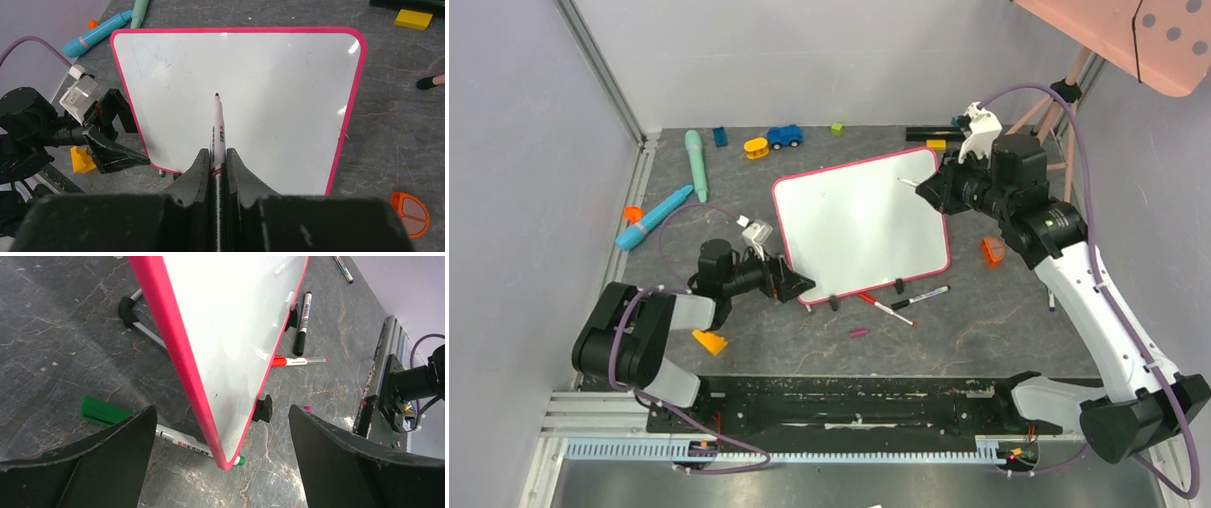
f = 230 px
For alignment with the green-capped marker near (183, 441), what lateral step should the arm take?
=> Maybe 3.2 centimetres to the left.
